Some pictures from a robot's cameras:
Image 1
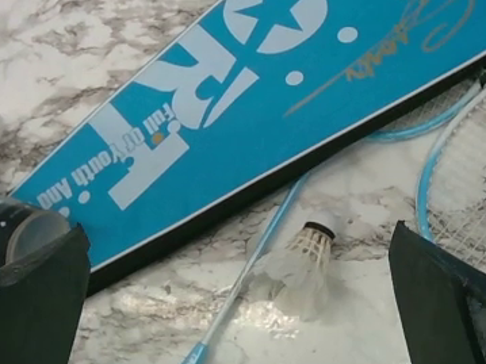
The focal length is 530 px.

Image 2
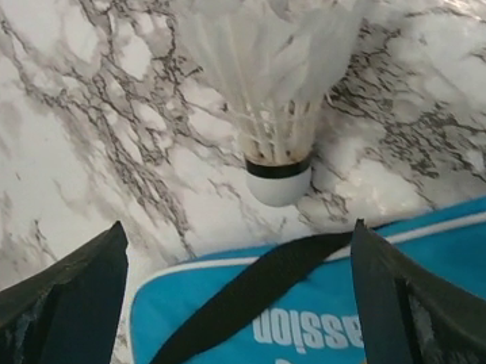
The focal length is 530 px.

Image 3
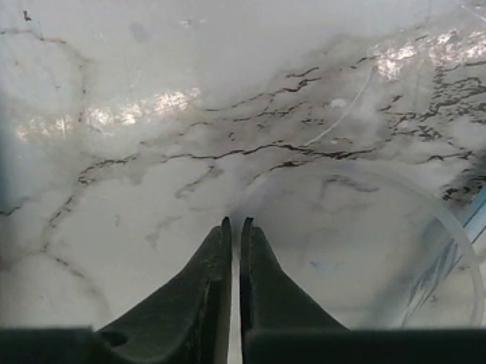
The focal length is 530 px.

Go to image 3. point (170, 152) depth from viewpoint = 14 centimeters
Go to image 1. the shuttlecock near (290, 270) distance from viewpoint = 38 centimeters
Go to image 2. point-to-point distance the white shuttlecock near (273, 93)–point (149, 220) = 13 centimeters
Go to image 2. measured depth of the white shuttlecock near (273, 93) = 18 centimeters
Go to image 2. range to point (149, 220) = 29 centimeters
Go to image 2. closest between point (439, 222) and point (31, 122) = point (439, 222)
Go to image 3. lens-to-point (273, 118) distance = 14 centimeters
